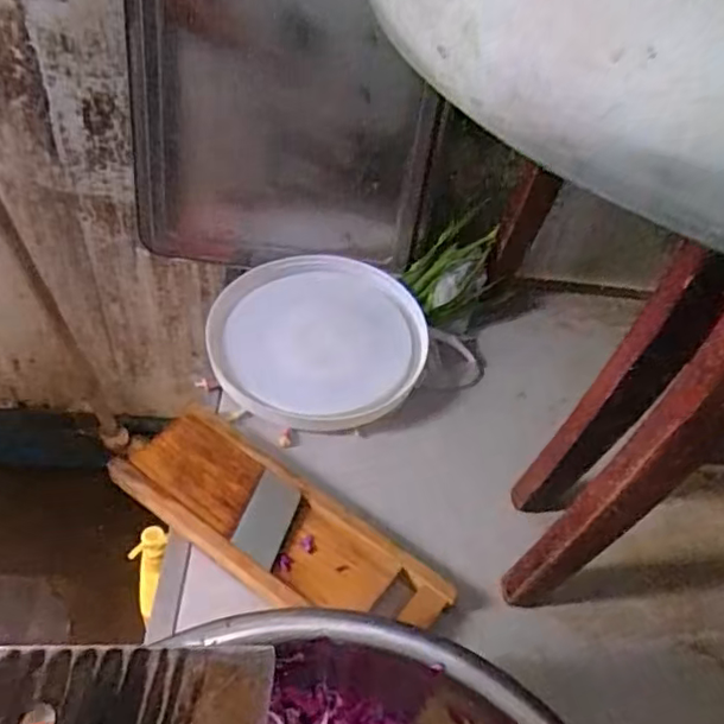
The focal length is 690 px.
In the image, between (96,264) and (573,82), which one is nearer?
(573,82)

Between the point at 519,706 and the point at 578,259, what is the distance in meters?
0.612

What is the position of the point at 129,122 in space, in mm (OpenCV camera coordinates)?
(-263, -272, 782)

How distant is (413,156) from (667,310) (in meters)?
0.411

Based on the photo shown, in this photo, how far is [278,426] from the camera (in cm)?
67.3

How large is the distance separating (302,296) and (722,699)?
54.0 centimetres

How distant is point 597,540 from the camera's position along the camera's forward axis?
50.7cm

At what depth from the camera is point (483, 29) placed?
235 millimetres

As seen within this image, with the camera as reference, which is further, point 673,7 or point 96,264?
point 96,264

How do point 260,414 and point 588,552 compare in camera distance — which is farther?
point 260,414

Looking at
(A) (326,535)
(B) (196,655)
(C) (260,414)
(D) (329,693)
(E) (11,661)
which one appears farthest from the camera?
(C) (260,414)

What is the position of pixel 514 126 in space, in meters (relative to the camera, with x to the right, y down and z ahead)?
(0.057, -0.088, 0.257)

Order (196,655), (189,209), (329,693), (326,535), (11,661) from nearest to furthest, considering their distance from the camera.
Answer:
(11,661) < (196,655) < (329,693) < (326,535) < (189,209)

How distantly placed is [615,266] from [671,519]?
35.7 cm

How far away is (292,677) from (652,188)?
0.366 m

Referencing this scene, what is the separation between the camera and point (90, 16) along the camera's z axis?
68.6cm

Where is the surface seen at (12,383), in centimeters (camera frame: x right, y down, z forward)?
(-54.6, 3.4, 107.7)

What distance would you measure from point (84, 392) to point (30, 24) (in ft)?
1.831

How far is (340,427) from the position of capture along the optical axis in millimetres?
683

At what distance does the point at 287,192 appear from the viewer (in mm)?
855

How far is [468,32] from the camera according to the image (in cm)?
24.6

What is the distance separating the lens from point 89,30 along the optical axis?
69.8cm

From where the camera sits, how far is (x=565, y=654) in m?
0.557
